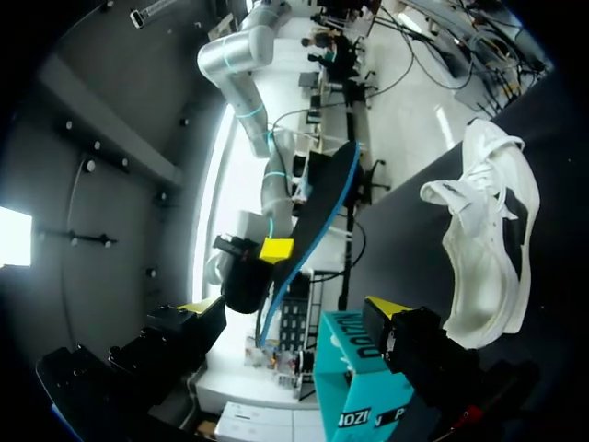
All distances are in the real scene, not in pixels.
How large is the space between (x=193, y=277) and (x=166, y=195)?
4.925ft

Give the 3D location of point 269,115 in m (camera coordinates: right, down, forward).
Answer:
(-0.523, -2.249, 3.482)

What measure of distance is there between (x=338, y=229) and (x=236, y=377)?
11.157 feet

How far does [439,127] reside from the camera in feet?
3.466

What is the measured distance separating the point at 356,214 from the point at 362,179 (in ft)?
2.712

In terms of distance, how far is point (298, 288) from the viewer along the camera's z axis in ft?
8.875

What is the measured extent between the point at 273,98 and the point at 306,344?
4.683 m

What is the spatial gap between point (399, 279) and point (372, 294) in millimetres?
181

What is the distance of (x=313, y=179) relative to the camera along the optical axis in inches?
79.33

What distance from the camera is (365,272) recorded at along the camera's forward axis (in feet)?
2.235

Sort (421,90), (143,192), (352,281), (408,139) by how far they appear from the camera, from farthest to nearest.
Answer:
(143,192) → (408,139) → (421,90) → (352,281)

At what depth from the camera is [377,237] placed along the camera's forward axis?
2.018 feet

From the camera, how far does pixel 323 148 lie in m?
2.915

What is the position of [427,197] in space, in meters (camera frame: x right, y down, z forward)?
(0.128, -0.027, 0.155)

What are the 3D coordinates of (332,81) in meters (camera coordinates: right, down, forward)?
(0.640, -2.449, 2.585)

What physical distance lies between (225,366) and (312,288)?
250.8cm

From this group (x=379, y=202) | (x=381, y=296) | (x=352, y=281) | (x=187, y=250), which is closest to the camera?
(x=381, y=296)

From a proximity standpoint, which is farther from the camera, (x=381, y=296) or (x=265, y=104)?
(x=265, y=104)

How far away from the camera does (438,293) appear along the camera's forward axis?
0.908 ft

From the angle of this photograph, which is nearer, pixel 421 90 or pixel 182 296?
pixel 421 90

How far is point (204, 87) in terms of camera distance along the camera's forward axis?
10.423ft

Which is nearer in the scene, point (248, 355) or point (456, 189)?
point (456, 189)

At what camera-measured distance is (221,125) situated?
2.954 metres
